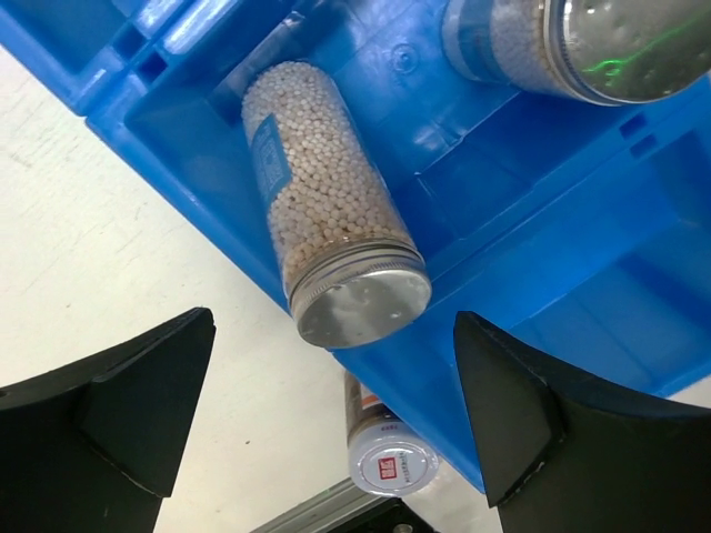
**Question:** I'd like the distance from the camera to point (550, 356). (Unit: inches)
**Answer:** Estimated at 3.8 in.

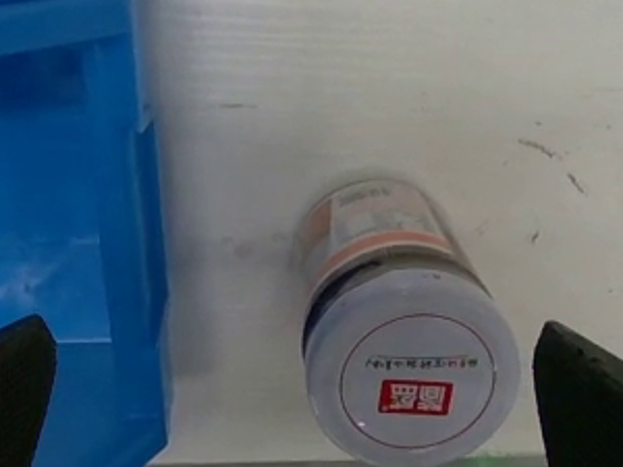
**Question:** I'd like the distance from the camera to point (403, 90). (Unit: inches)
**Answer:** Estimated at 11.6 in.

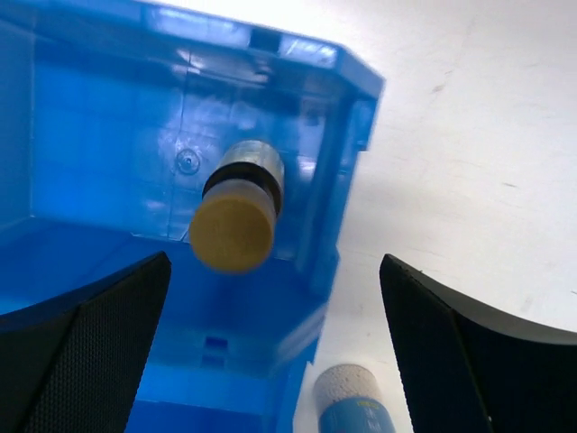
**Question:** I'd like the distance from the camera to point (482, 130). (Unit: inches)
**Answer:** Estimated at 10.4 in.

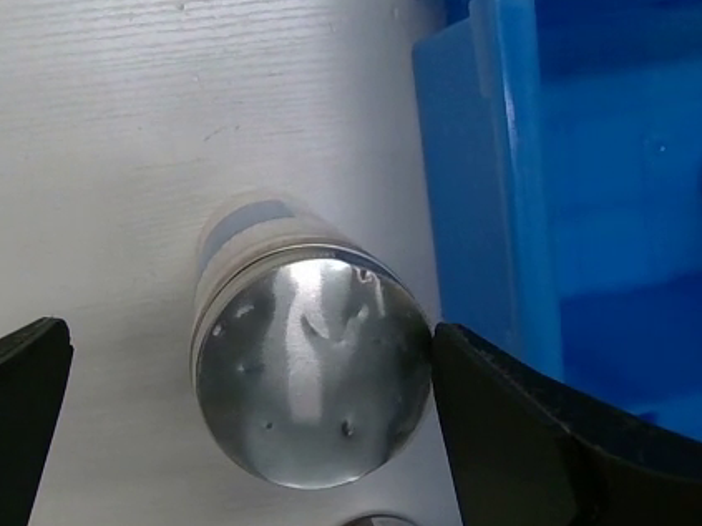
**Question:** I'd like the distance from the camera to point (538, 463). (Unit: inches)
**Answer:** Estimated at 3.6 in.

